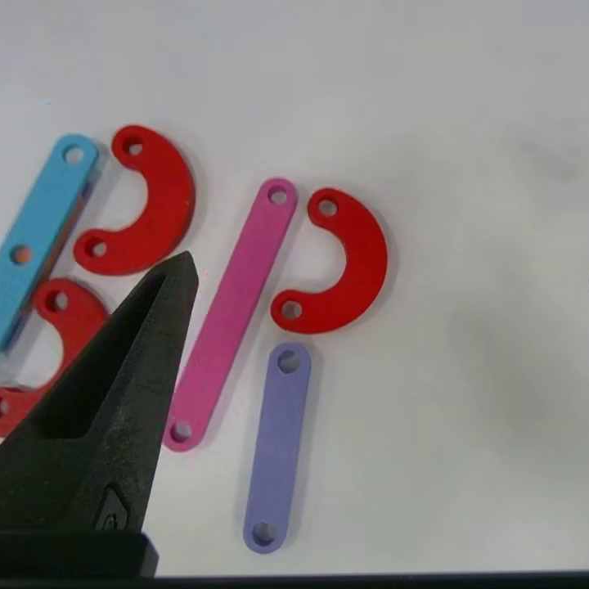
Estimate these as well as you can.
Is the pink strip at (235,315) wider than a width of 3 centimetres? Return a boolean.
false
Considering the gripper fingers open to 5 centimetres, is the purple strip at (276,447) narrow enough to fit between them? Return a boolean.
true
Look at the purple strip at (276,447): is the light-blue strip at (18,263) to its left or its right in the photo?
left
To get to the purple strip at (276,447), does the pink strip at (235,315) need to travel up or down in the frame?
down
